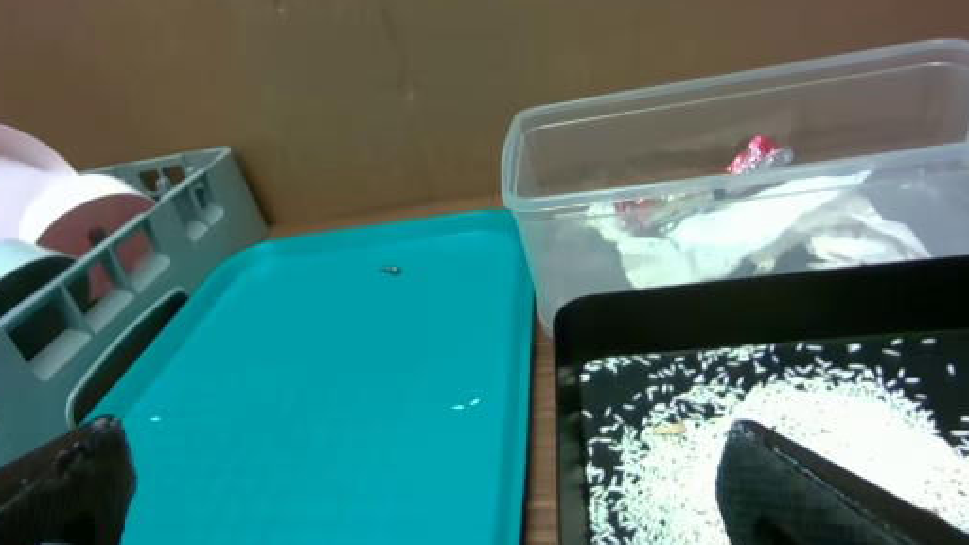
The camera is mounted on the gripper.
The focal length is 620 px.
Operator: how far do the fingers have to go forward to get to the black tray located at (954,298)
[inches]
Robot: Roughly 8.1 inches.
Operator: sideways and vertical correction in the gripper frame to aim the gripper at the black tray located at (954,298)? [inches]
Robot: Right 11.0 inches, then down 3.8 inches.
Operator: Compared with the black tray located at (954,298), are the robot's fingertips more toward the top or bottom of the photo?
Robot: Bottom.
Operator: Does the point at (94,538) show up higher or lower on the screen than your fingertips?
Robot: Lower.
